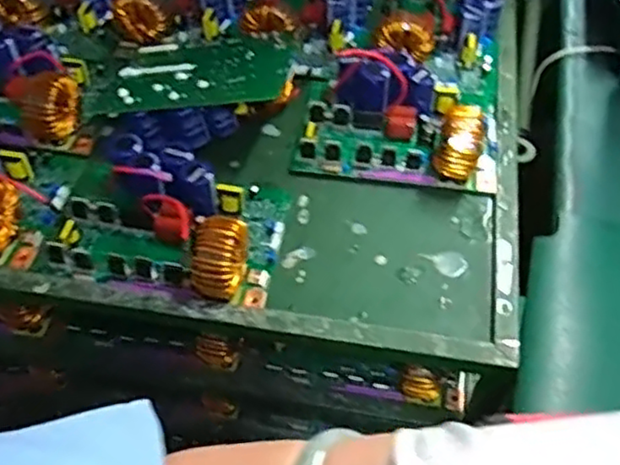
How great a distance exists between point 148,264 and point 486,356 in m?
0.289

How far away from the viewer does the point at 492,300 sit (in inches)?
21.97

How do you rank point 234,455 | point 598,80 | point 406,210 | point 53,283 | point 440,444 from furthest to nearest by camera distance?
1. point 598,80
2. point 406,210
3. point 53,283
4. point 234,455
5. point 440,444

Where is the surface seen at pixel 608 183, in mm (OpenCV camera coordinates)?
(286, -47, 640)

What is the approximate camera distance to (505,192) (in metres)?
0.626

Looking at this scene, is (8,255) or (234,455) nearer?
(234,455)

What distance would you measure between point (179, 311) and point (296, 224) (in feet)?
0.456

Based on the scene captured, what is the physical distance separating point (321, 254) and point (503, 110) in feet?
0.847

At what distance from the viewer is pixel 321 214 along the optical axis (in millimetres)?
628

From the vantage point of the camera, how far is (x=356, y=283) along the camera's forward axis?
0.583 meters

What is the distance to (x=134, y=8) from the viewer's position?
2.442ft

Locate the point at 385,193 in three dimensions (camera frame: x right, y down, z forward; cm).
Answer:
(7.2, -3.8, 64.0)

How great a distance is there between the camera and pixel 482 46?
750 millimetres

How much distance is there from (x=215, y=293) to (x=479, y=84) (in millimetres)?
381

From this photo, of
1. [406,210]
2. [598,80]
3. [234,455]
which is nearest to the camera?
[234,455]

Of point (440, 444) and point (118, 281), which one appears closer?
point (440, 444)

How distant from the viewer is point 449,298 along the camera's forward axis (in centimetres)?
56.6

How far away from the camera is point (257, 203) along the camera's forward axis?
0.630 metres

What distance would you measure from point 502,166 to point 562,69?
0.570 ft

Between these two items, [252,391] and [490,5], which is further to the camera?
[490,5]

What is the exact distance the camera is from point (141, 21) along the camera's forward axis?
0.755m

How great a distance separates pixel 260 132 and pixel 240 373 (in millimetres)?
247

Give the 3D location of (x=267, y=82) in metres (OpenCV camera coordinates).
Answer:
(-0.040, -0.141, 0.631)
